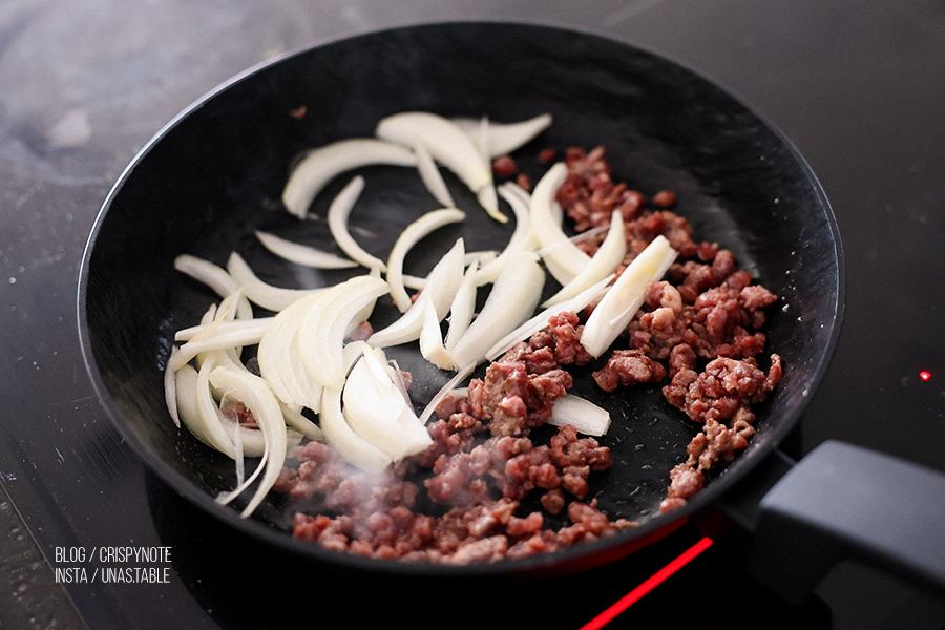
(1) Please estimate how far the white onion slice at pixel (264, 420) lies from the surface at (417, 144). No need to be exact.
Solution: 170 millimetres
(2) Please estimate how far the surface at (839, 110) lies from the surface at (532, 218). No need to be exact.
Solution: 164 millimetres
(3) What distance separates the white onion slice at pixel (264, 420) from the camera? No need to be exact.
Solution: 361 millimetres
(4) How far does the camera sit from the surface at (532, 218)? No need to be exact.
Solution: 433 millimetres
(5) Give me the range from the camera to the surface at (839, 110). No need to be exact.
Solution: 471 millimetres
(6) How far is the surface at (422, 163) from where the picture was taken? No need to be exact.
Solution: 464 millimetres
